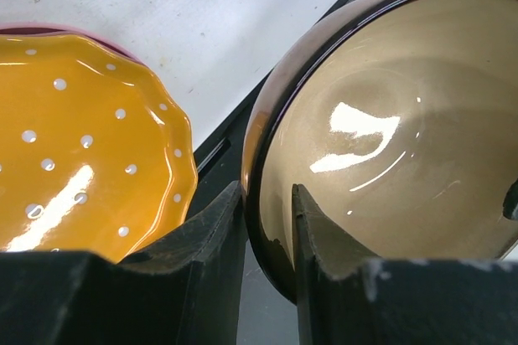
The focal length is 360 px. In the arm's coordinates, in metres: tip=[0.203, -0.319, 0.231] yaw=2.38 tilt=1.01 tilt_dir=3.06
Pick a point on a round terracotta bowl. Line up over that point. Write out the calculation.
Round terracotta bowl: pixel (419, 98)
Going straight down, the gripper lands at: (88, 121)
Error right in the picture ≈ 0.056 m
Error up in the picture ≈ 0.034 m
Picture right, in the arm's axes = (cos(yaw), sin(yaw)) = (cos(2.38), sin(2.38)) = (-0.724, 0.690)
Picture up, in the arm's axes = (-sin(yaw), cos(yaw)) = (-0.690, -0.724)
Move = error right × picture right + error up × picture up = 0.056 × (-0.724, 0.690) + 0.034 × (-0.690, -0.724) = (-0.064, 0.014) m
Target = tip + move = (0.203, -0.319) + (-0.064, 0.014) = (0.139, -0.305) m
Length of the move = √((-0.064)² + 0.014²) = 0.066 m
Lined up before moving (within 0.02 m)? 0.066 ≥ 0.02, so no
